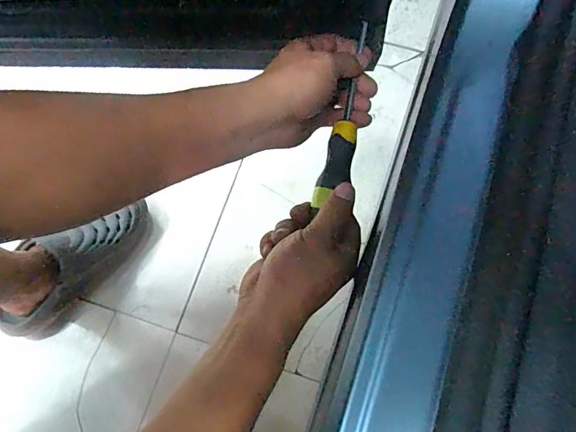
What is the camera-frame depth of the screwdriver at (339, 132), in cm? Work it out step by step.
Edge pixels: (368, 22), (314, 215)
Actual size across the line of sight ~ 18.1 cm
Apparent size = sqrt((368 - 314)**2 + (215 - 22)**2) = 200 px
Focal length ~ 440 px
Depth = focal length * actual size / apparent size = 440 * 18.1 / 200 = 39.8 cm
